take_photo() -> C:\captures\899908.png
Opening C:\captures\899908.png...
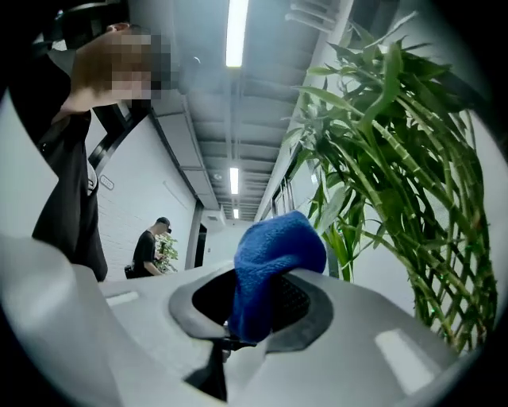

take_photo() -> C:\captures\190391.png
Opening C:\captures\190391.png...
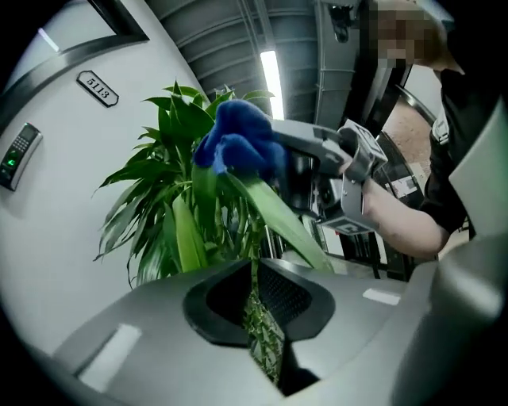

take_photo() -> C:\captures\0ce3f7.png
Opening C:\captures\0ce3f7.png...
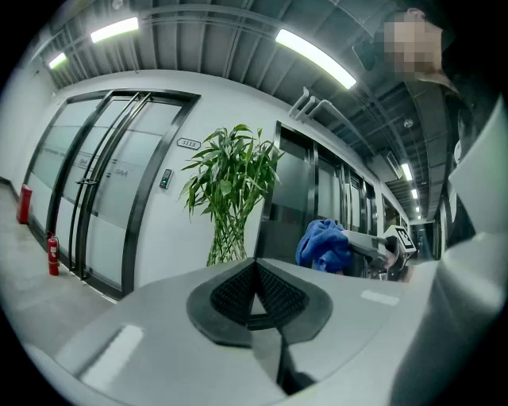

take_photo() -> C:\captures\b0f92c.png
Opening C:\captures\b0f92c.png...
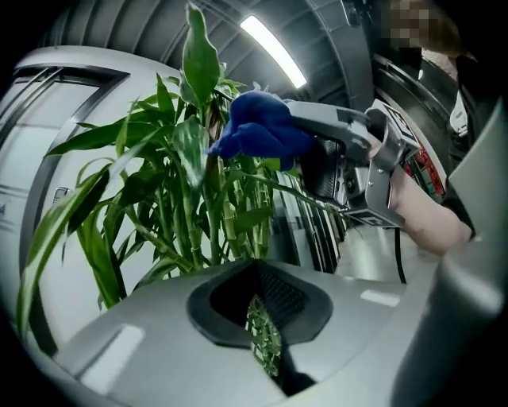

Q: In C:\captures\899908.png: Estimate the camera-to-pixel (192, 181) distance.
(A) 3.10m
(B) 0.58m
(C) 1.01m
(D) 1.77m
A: A
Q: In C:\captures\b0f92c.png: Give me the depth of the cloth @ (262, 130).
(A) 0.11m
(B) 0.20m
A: A
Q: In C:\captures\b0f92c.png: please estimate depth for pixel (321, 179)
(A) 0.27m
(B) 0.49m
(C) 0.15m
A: C
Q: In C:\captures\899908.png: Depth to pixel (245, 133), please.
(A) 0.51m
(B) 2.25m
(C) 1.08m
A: B
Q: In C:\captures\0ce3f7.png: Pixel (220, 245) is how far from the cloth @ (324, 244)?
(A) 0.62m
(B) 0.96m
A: A
